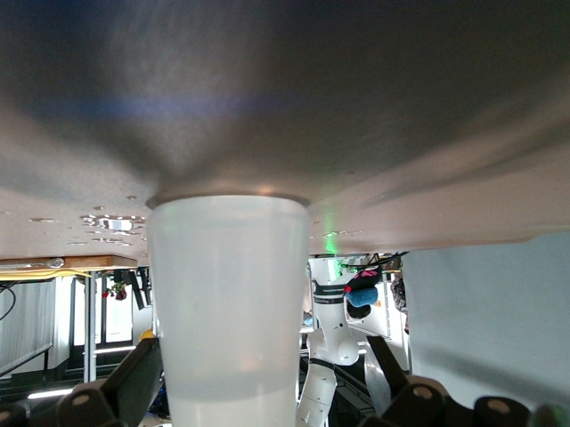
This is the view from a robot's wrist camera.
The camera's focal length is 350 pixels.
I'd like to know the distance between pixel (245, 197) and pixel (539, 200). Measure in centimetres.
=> Best guess: 16 centimetres.
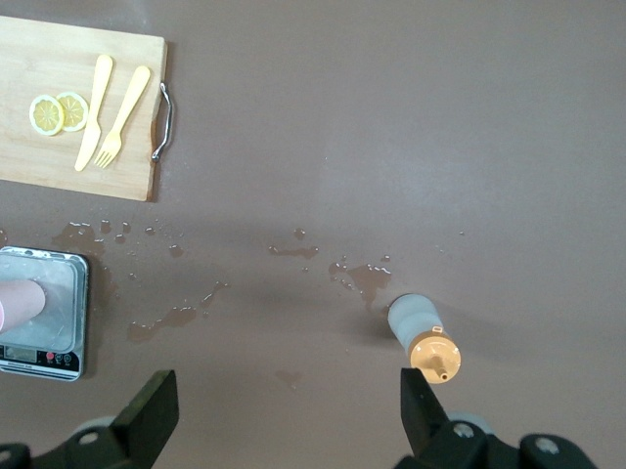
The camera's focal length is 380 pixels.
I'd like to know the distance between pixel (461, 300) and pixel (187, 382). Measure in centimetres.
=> Best guess: 44 centimetres.
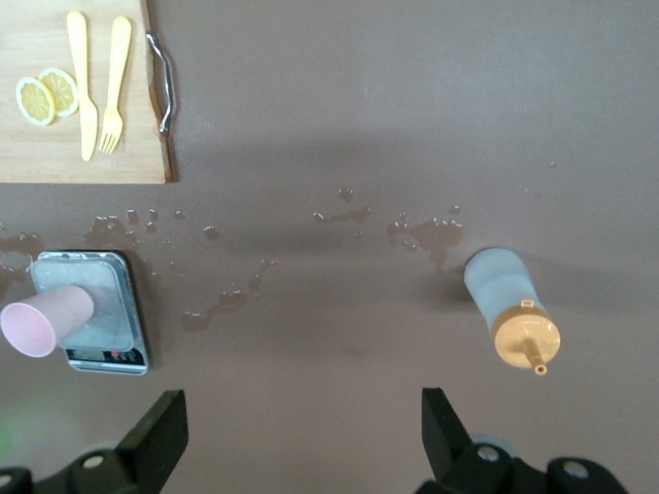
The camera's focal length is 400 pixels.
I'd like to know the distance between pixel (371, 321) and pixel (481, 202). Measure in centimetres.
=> Best guess: 21 centimetres.
